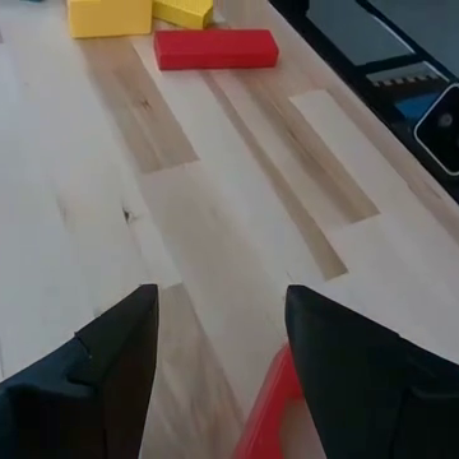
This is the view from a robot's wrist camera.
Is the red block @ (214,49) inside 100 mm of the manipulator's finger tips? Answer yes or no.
No
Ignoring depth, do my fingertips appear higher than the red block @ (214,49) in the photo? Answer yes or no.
No
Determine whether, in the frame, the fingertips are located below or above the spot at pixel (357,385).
Above
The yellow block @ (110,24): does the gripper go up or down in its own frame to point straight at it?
Up
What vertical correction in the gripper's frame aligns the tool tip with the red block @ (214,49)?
Up by 79 mm
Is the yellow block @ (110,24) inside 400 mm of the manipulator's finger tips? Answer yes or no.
Yes
